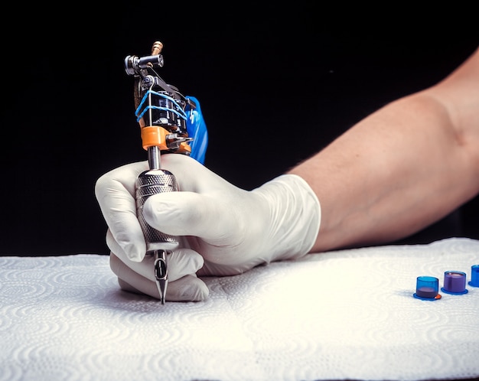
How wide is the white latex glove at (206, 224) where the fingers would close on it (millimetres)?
approximately 90 mm

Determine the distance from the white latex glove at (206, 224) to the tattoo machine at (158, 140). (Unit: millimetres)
approximately 62 mm

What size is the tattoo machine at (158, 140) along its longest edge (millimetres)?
approximately 171 mm

